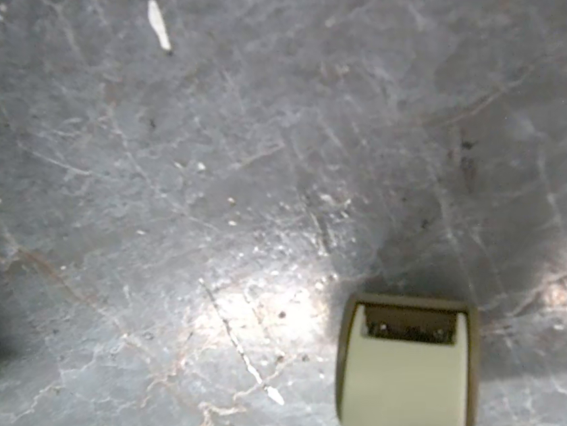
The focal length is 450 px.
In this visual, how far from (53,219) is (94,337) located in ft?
0.110

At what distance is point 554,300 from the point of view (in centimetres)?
9.0

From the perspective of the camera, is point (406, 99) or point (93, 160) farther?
point (93, 160)

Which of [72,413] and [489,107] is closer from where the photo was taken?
[489,107]

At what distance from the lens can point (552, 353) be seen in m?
0.095

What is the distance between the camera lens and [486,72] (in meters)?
0.081

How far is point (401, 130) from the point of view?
3.55 inches

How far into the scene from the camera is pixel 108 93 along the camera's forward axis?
0.111m

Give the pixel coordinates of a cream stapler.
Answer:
(399,406)

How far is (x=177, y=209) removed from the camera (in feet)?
0.380

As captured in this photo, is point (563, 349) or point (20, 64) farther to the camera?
point (20, 64)

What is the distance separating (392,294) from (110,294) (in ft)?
0.251

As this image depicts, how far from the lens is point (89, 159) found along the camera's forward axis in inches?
4.68

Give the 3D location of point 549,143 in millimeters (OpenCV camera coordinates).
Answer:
(52, -13, 81)

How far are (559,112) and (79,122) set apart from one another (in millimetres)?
105

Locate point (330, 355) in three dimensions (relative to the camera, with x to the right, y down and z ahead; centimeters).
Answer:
(1.3, 3.4, 11.6)

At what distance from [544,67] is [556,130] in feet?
0.038

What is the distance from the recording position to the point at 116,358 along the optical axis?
141 mm
